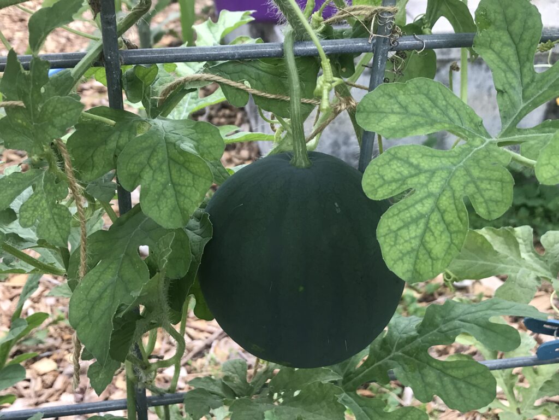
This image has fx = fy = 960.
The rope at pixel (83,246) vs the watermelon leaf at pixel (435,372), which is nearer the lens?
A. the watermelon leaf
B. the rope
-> B
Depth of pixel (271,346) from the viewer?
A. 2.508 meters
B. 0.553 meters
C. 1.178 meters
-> B
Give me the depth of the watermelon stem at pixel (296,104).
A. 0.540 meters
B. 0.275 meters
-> A
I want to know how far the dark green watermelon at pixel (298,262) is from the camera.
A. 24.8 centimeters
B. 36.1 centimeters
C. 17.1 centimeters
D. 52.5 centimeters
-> D
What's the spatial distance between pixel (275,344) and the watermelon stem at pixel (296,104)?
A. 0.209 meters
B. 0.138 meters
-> B
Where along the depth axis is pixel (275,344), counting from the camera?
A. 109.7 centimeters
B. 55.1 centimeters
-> B
